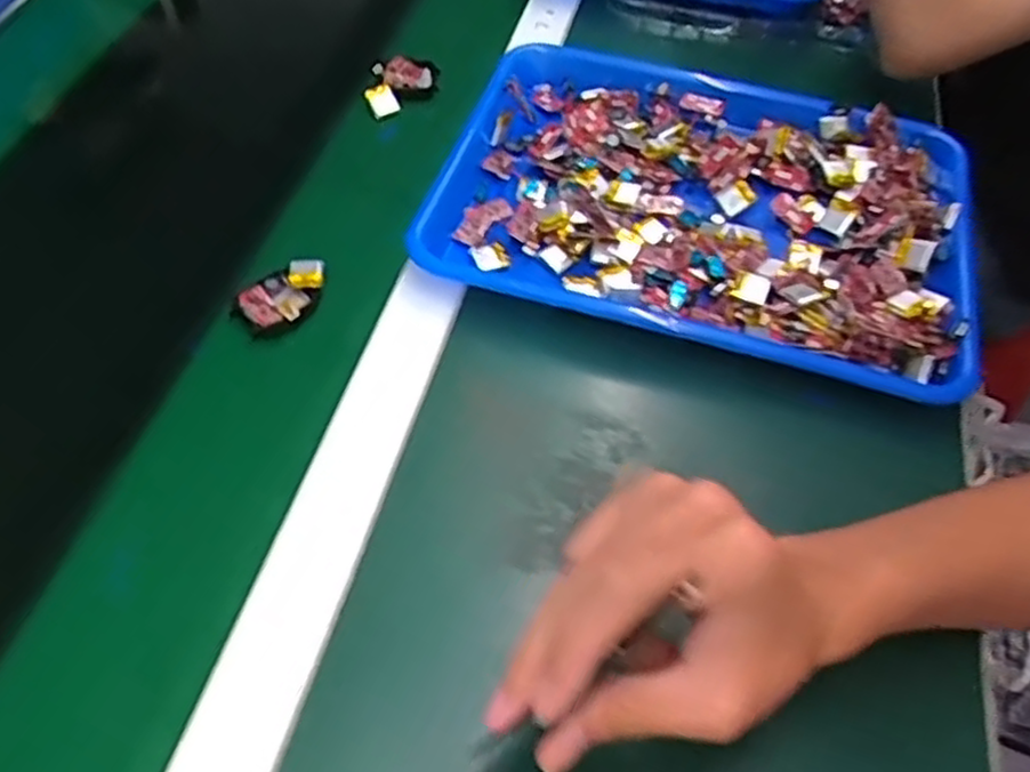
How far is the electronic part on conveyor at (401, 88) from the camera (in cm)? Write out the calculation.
Opposite edges: (365, 100), (436, 66)
Real size ≈ 6.0 cm
Size in the image = √((436 − 365)² + (100 − 66)²) = 79 px
Focal length ≈ 820 px
Depth = focal length × real size / size in the image = 820 × 6.0 / 79 = 62.3 cm
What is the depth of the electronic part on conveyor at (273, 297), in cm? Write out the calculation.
Opposite edges: (235, 314), (324, 262)
Real size ≈ 6.2 cm
Size in the image = √((324 − 235)² + (314 − 262)²) = 103 px
Depth = focal length × real size / size in the image = 820 × 6.2 / 103 = 49.4 cm
